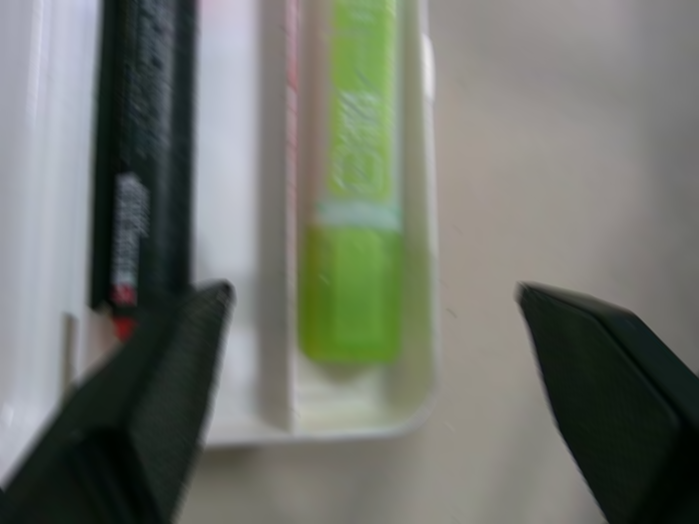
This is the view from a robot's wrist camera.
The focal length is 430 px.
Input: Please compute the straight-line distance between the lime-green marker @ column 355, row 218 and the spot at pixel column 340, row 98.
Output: approximately 3.6 cm
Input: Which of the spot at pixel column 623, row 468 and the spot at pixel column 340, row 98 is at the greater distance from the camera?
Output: the spot at pixel column 340, row 98
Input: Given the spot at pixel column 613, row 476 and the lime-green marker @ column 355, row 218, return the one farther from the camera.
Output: the lime-green marker @ column 355, row 218
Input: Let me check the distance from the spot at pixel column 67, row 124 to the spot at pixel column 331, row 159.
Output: approximately 7.0 cm
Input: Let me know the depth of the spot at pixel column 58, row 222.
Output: approximately 10.8 cm
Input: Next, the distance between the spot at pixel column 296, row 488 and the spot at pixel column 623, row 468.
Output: approximately 8.8 cm
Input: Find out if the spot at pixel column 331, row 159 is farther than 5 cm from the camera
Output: yes
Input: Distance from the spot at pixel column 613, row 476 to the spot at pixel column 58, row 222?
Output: approximately 13.1 cm
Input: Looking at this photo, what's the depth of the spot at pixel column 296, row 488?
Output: approximately 12.4 cm
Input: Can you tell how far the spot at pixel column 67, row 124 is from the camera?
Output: approximately 11.1 cm
